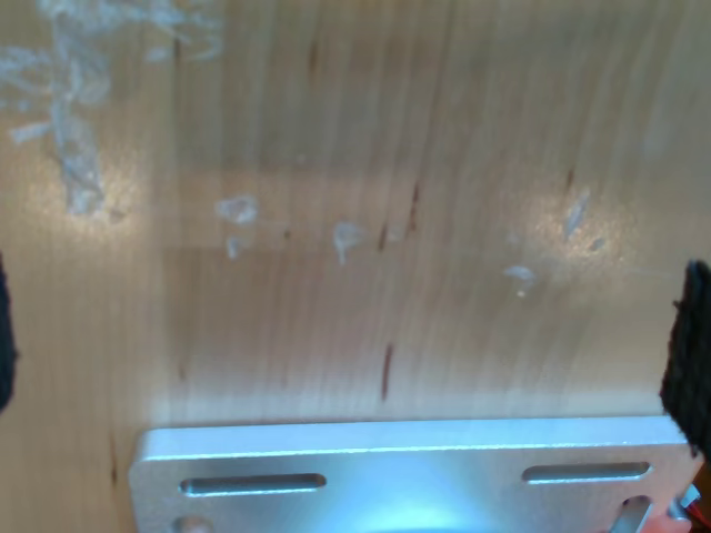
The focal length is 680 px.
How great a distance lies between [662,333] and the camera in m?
0.144

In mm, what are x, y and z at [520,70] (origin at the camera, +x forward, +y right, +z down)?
(107, 25, -30)

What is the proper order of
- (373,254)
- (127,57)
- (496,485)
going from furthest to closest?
(496,485) > (373,254) > (127,57)

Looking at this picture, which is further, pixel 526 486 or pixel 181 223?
pixel 526 486

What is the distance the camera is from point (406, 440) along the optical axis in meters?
0.148

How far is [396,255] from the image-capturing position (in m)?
0.124

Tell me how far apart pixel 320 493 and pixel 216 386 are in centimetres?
3.7

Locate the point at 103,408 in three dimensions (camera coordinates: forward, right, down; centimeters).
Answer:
(13.7, -5.2, 2.9)

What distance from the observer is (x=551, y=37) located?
10.5 centimetres

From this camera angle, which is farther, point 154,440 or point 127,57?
point 154,440

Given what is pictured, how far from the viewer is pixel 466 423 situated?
0.500 ft

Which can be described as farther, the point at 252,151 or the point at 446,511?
the point at 446,511

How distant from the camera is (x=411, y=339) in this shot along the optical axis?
0.137 meters

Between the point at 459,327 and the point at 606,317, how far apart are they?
0.031m

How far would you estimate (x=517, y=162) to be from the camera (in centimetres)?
11.6

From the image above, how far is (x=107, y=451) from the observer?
14.4 centimetres

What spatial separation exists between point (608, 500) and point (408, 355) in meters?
0.071

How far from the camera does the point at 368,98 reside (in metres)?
0.106

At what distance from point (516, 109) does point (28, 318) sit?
0.092m

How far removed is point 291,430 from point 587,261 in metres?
0.070

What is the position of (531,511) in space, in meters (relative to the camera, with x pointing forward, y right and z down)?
(0.167, 0.041, 0.061)

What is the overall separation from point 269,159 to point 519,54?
0.043 metres

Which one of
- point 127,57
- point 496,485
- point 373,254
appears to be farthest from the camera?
point 496,485
